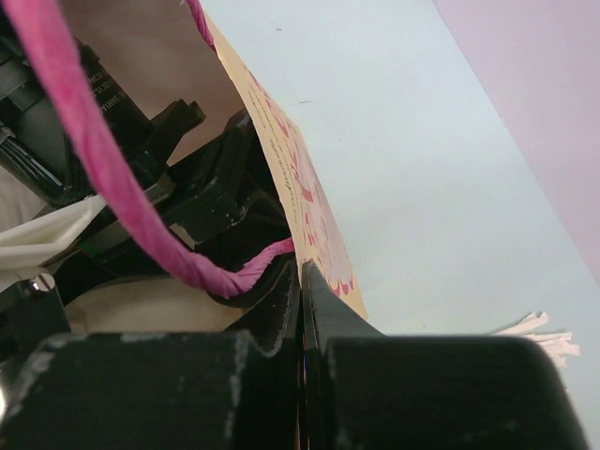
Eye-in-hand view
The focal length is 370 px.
Would the spot at (545, 339) be farther from the viewpoint than the spot at (443, 34)?

no

Would the spot at (368, 118) be farther from the viewpoint than the spot at (49, 115)?

yes

What is the depth value of the spot at (525, 196) in m? Just the number.

0.628

Depth of the spot at (331, 39) from the viewer in m? Just the number.

0.610

